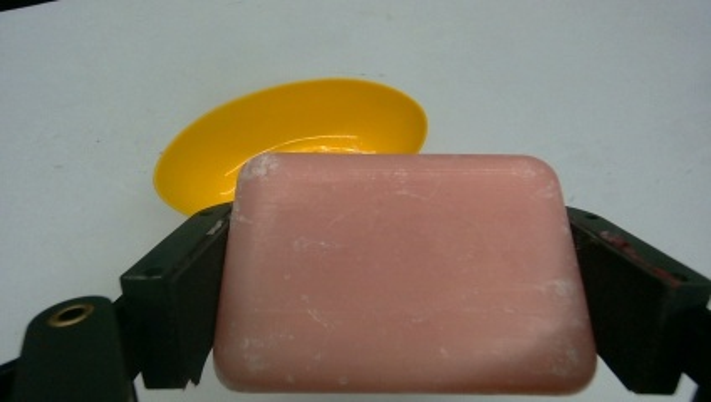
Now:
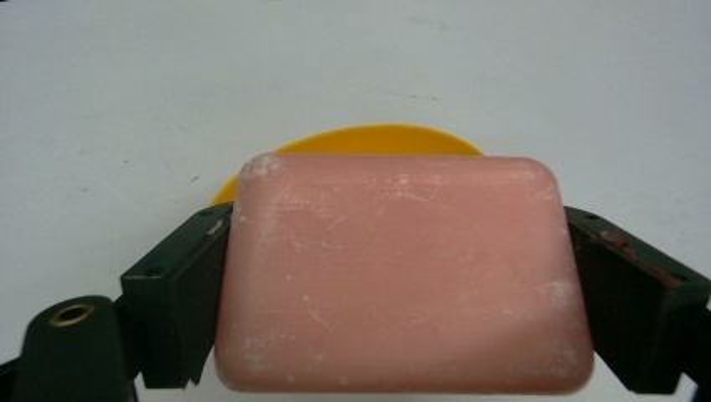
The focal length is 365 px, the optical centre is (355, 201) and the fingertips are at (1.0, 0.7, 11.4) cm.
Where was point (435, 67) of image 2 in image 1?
[382, 50]
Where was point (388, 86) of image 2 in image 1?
[339, 67]
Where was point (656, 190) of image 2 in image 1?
[585, 140]
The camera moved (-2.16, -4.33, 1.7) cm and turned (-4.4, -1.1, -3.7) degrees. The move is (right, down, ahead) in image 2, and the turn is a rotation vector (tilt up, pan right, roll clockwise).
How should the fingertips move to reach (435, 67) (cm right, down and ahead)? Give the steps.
In image 1: (382, 50)
Lens distortion: small
With the camera's turn undone = (382, 50) rotated by (4.4, 1.1, 3.7) degrees = (401, 18)
Shift in y = 18 - 67 = -49 px
Pixels from centre = 18 - 201 = -183 px
Depth = (focal length * move down - pixels from centre * move ahead) / shift = (365 * (-4.33) - (-183) * 1.7) / (-49) = (-1580.45 - (-311.1)) / (-49) = -1269.35 / (-49) = 25.9 cm
Right of the camera = (x - centre x) * depth / focal length = (435 - 355) * 25.9 / 365 = 5.7 cm
Down from the camera = (y - centre y) * depth / focal length = (67 - 201) * 25.9 / 365 = -9.5 cm
Offset = (right, down, depth) - fingertips = (5.7, -9.5, 25.9) - (1.0, 0.7, 11.4) = (4.7, -10.2, 14.5) cm
Between the fingers? no
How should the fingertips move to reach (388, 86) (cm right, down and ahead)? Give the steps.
In image 1: (339, 67)
Lens distortion: small
With the camera's turn undone = (339, 67) rotated by (4.4, 1.1, 3.7) degrees = (355, 34)
Shift in y = 34 - 86 = -52 px
Pixels from centre = 34 - 201 = -167 px
Depth = (focal length * move down - pixels from centre * move ahead) / shift = (365 * (-4.33) - (-167) * 1.7) / (-52) = (-1580.45 - (-283.9)) / (-52) = -1296.55 / (-52) = 24.9 cm
Right of the camera = (x - centre x) * depth / focal length = (388 - 355) * 24.9 / 365 = 2.3 cm
Down from the camera = (y - centre y) * depth / focal length = (86 - 201) * 24.9 / 365 = -7.8 cm
Offset = (right, down, depth) - fingertips = (2.3, -7.8, 24.9) - (1.0, 0.7, 11.4) = (1.3, -8.5, 13.5) cm
Between the fingers? no
